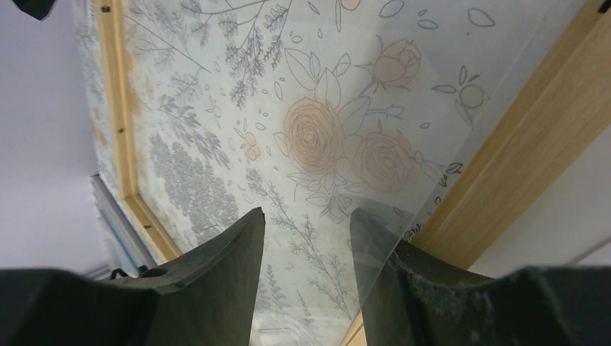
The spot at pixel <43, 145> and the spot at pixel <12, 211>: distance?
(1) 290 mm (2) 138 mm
2
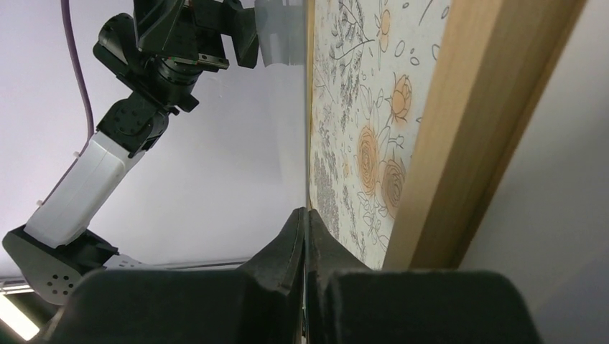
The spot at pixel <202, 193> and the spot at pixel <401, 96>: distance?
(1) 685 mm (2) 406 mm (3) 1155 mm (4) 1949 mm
1
